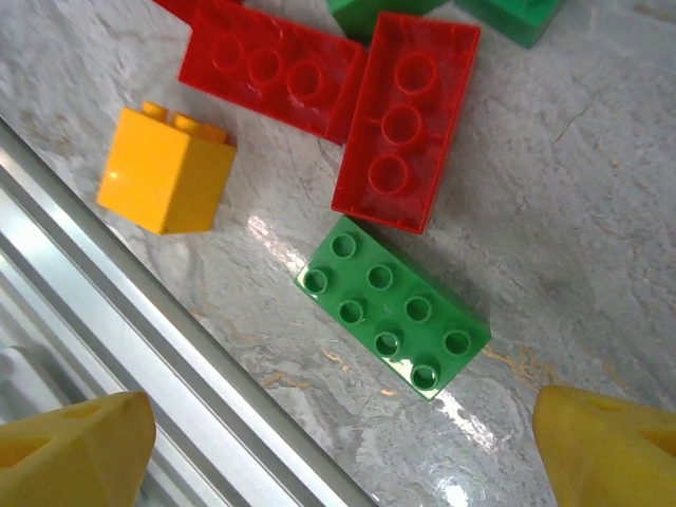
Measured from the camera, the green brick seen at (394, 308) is 13.9 centimetres away.
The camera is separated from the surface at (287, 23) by 13.7 centimetres.
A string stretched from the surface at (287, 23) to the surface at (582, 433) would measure 14.1 centimetres.
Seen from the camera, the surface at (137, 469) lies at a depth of 8.8 centimetres.
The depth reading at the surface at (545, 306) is 14.3 centimetres.
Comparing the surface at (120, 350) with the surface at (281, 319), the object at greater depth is the surface at (120, 350).
